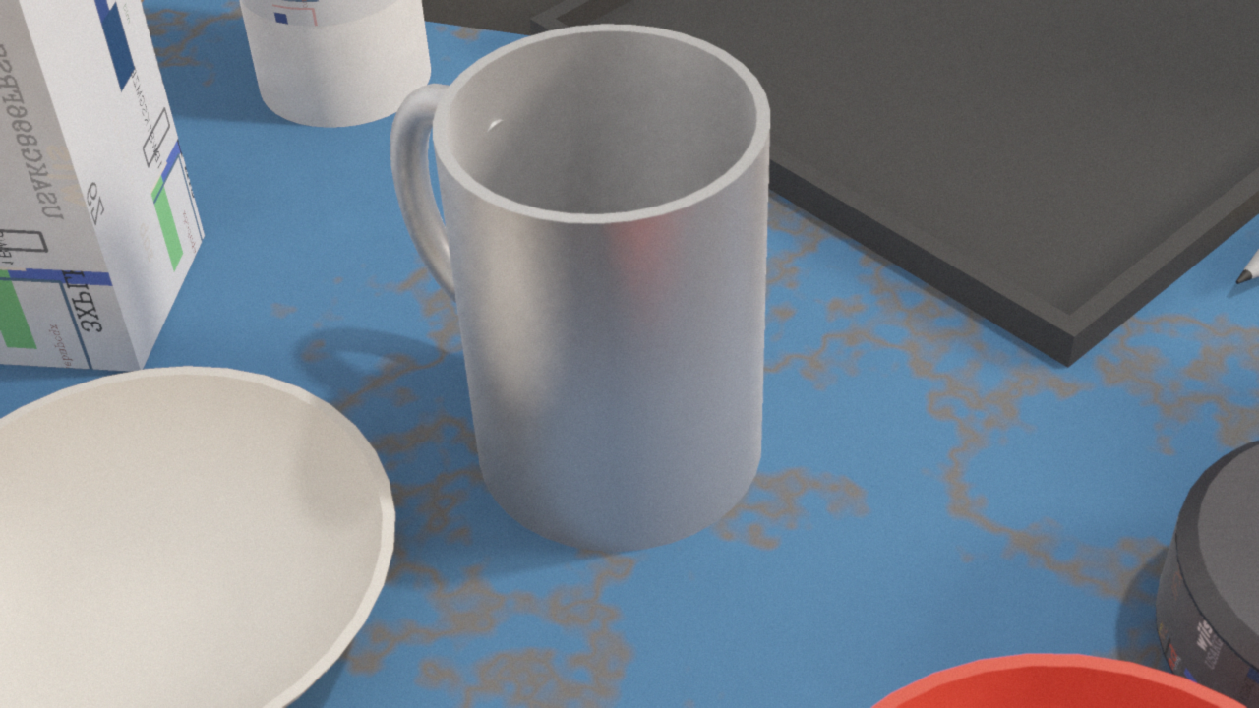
depth of the spot at [655, 177] - 43.7 cm
the mug near [601, 304] depth from viewpoint - 37.1 cm
depth separation the spot at [68, 12] to the spot at [856, 177] - 10.9 cm
the spot at [986, 242] range from camera - 50.8 cm
more remote of the spot at [1137, 178] and the spot at [757, 214] - the spot at [1137, 178]
the spot at [889, 247] distance from lens - 50.5 cm
